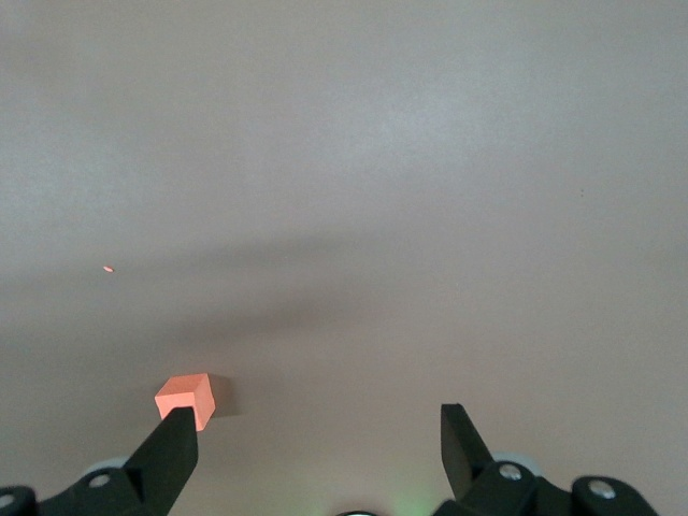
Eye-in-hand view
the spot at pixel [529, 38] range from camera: 54.3 centimeters
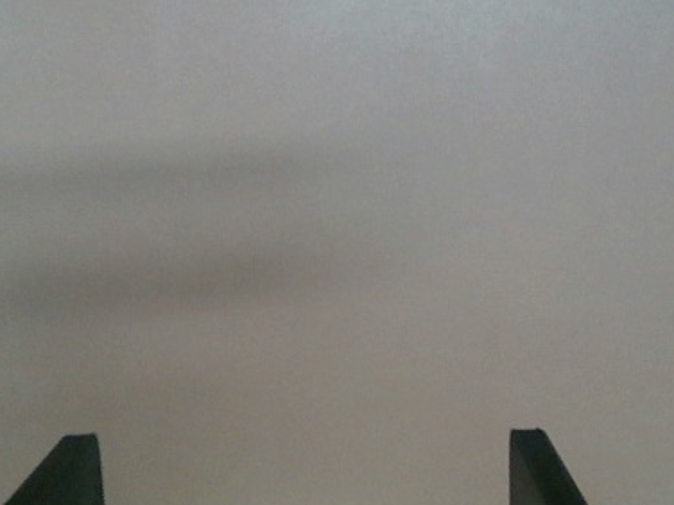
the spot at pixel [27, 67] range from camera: 60.1 centimeters
